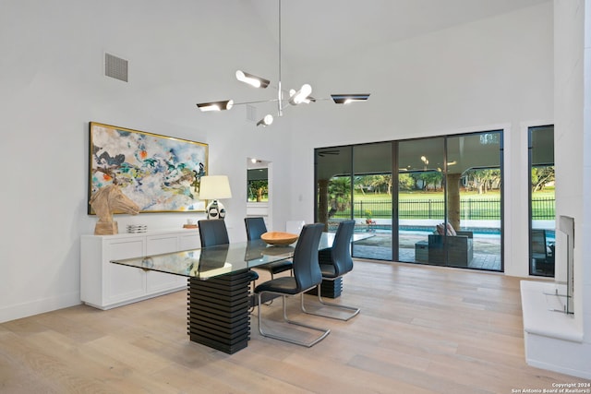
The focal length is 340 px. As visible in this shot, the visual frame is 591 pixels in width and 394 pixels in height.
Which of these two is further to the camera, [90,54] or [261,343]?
[90,54]

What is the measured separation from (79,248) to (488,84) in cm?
646

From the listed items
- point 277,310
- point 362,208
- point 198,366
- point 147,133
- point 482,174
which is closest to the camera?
point 198,366

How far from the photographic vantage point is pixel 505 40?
5.49 m

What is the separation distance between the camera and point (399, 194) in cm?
653

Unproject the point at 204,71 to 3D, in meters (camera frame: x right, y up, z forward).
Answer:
(-1.49, 2.06, 5.56)

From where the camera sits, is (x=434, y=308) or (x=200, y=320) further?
(x=434, y=308)

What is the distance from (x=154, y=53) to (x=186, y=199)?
215 centimetres

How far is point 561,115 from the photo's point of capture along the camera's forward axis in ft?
10.1

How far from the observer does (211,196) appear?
16.8 feet

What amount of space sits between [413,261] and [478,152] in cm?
227

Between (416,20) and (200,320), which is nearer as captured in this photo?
(200,320)

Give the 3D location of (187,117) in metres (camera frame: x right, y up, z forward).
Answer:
(-1.68, 1.24, 5.31)

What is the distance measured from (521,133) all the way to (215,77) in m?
5.05

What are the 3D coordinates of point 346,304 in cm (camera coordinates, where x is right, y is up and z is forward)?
(59, -124, 391)

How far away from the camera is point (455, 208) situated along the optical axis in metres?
6.00

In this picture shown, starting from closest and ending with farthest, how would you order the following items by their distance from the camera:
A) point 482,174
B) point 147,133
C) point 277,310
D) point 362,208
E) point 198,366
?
point 198,366, point 277,310, point 147,133, point 482,174, point 362,208

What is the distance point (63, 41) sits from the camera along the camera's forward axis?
12.6 ft

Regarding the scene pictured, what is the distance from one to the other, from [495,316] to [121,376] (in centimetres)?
350

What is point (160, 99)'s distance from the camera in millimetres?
4895

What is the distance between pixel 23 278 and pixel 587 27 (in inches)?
209

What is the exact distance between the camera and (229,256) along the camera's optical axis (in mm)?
3037

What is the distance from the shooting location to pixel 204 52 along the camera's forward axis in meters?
5.57
